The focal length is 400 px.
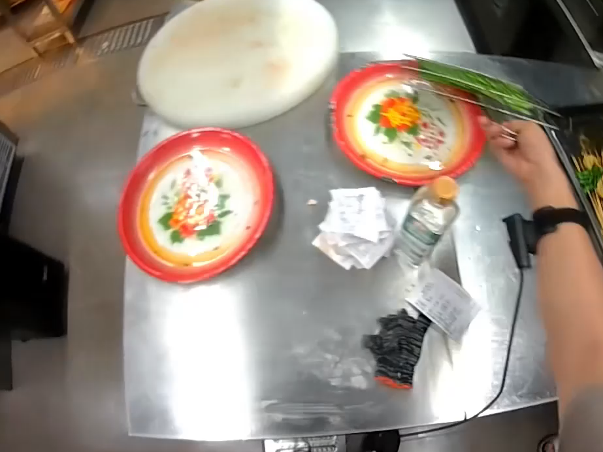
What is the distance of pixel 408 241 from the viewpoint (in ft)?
2.138

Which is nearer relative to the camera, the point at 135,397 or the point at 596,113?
the point at 135,397

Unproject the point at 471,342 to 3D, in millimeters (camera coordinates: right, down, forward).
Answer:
(289, 197, 622)

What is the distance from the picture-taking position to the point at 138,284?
0.723 metres

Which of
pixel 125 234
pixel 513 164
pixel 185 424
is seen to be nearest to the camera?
pixel 513 164

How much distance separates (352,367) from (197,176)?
0.459m

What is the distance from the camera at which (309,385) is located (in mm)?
625

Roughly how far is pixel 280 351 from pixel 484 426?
1.249 meters

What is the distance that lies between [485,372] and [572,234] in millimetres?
337

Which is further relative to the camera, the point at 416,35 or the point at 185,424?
the point at 416,35

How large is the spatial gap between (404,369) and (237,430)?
11.84 inches

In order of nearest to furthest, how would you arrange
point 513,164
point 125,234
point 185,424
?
point 513,164, point 185,424, point 125,234

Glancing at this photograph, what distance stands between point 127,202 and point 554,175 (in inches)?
28.51

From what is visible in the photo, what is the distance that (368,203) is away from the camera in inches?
25.84

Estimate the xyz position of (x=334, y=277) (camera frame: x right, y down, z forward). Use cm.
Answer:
(5.7, 8.9, 69.4)

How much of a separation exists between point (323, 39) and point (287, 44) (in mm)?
87

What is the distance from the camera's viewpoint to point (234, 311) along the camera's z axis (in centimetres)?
68.2

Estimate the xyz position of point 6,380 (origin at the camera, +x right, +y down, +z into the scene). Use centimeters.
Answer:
(-149.6, 69.5, 148.4)

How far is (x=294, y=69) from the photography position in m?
0.847

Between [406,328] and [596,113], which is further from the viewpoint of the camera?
[596,113]

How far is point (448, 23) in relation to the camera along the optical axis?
3.086 feet

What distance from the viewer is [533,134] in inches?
17.60

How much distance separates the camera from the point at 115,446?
1.365m
